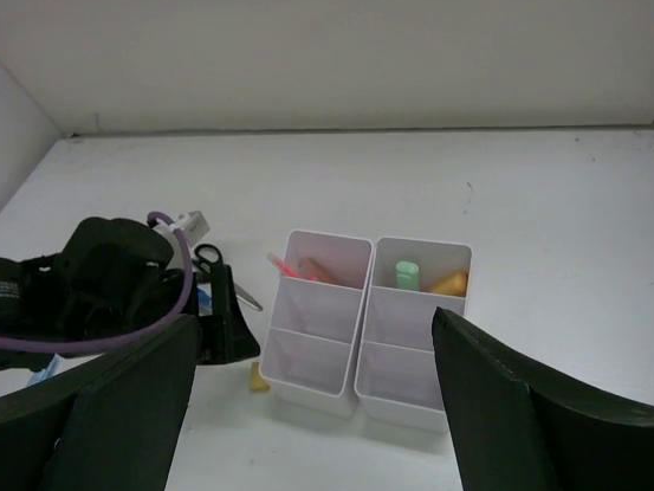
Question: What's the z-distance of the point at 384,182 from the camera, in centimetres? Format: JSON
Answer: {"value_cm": 70.9}

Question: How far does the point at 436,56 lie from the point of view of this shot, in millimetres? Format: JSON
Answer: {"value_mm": 680}

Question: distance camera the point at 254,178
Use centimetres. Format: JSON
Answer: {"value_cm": 77.9}

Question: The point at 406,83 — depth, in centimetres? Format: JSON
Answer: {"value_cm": 72.9}

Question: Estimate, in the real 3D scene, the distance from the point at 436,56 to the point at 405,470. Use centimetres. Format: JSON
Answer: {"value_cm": 55.1}

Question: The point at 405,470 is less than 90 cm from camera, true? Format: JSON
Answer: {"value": true}

